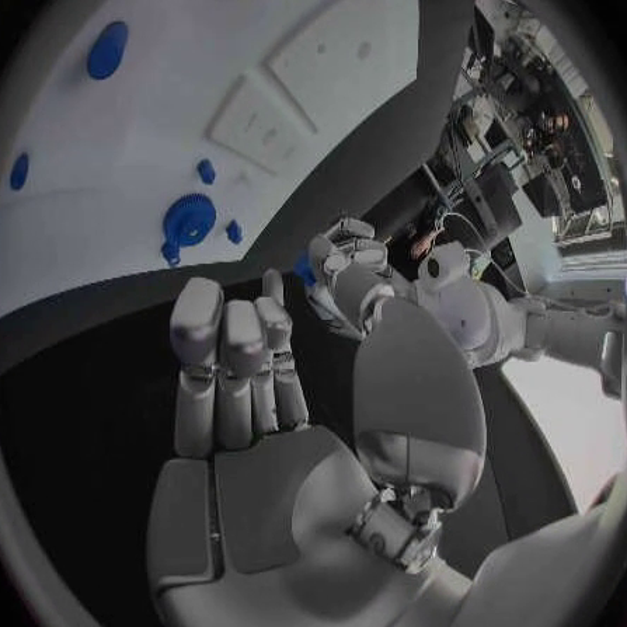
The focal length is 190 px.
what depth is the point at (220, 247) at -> 27 cm
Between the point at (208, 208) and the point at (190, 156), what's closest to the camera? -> the point at (190, 156)
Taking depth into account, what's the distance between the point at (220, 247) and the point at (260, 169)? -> 13 cm
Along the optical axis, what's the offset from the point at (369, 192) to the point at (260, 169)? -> -30 cm
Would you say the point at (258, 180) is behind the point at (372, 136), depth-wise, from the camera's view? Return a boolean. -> false
